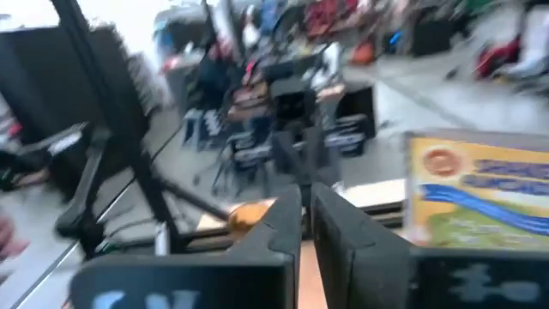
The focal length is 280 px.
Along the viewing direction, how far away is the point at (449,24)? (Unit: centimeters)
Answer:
441.0
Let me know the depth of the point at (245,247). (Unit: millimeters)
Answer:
62
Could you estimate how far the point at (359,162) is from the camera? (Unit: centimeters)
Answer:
259.6
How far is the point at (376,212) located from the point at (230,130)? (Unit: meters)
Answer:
1.653
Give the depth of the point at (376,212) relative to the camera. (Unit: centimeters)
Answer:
70.3
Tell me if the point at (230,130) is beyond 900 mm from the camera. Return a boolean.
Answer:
true
